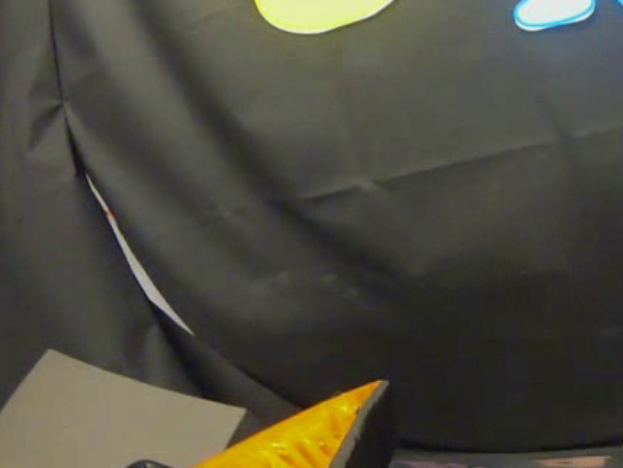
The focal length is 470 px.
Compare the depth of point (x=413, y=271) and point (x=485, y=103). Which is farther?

Point (x=413, y=271) is more distant.

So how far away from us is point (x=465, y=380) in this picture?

Close to 33.5 inches.

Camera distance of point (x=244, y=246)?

That's 35.7 inches.

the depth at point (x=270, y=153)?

That's 31.1 inches.

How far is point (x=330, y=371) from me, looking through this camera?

About 38.3 inches from the camera.

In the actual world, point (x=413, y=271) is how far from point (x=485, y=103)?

Somewhere around 13.6 inches.

